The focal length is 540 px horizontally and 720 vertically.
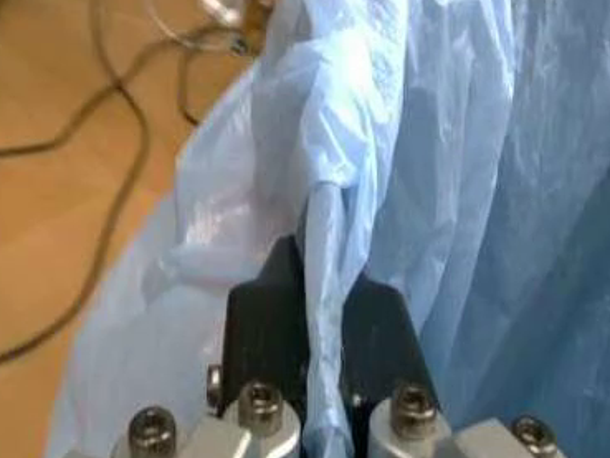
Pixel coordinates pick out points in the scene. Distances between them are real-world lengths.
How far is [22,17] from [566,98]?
1.04 meters

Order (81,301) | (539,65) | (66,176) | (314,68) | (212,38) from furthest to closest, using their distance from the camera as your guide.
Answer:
(212,38)
(66,176)
(81,301)
(539,65)
(314,68)

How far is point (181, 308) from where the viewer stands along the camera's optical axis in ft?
0.45

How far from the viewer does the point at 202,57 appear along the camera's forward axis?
1.07m

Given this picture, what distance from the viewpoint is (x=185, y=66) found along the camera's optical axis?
3.385ft

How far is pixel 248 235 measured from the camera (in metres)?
0.14

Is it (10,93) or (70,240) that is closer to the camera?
(70,240)

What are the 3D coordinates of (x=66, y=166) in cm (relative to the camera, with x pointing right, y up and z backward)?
(-36.3, 7.2, -79.4)

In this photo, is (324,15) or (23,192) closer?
(324,15)

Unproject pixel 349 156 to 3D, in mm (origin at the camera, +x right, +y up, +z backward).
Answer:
(9, 11, -113)

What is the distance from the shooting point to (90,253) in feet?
2.34

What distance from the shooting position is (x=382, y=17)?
0.434 feet

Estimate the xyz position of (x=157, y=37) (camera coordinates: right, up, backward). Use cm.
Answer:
(-29.4, 28.6, -106.3)

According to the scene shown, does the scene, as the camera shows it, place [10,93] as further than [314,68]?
Yes

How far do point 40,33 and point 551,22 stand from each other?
3.259 ft

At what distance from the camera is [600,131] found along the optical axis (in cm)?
18.5

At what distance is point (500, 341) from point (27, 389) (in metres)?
0.55

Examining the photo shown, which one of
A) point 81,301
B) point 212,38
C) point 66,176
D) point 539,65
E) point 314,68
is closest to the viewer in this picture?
point 314,68

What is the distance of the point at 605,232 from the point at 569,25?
0.06 m

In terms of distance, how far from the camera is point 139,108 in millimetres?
921

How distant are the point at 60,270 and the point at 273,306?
659mm

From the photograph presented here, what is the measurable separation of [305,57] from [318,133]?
1.7 centimetres

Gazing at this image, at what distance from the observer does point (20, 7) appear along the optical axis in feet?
3.26
